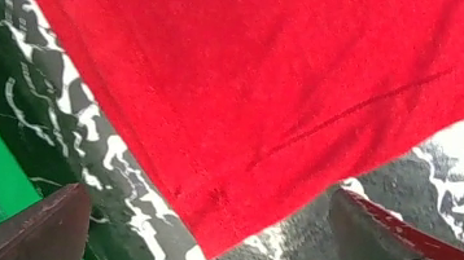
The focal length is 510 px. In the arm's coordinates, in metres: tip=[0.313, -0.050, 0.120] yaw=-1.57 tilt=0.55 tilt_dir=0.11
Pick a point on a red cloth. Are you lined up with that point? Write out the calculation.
Red cloth: at (281, 1)
Going straight down, the gripper lands at: (227, 106)
Offset right in the image ~ 0.025 m
Offset up in the image ~ 0.051 m
Image right, in the arm's axes = (cos(yaw), sin(yaw)) = (cos(-1.57), sin(-1.57)) = (0.001, -1.000)
Image up, in the arm's axes = (-sin(yaw), cos(yaw)) = (1.000, 0.001)
Move = offset right * image right + offset up * image up = 0.025 * (0.001, -1.000) + 0.051 * (1.000, 0.001) = (0.051, -0.025) m
New position = tip + move = (0.313, -0.050) + (0.051, -0.025) = (0.364, -0.075) m
Distance to move = sqrt(0.051**2 + (-0.025)**2) = 0.057 m
Lined up (within 0.02 m)? 0.057 >= 0.02, so no
